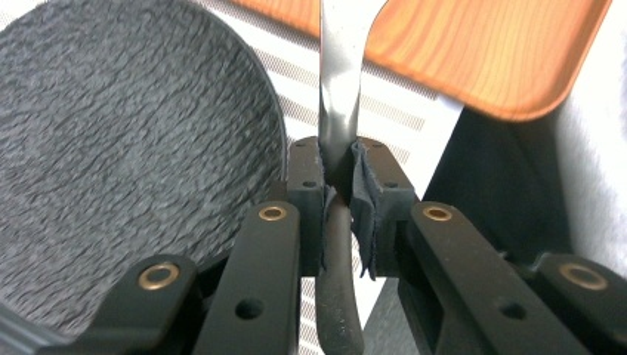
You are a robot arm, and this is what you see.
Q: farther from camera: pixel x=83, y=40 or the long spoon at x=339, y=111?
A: Pixel x=83, y=40 is further.
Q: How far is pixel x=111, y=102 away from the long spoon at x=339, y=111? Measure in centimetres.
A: My estimate is 17 centimetres.
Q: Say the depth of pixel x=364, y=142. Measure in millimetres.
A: 109 millimetres, roughly.
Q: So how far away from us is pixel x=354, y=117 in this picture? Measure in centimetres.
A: Roughly 10 centimetres from the viewpoint.
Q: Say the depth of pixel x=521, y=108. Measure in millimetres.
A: Maybe 196 millimetres.
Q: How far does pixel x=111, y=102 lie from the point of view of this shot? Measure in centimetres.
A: It's about 20 centimetres away.
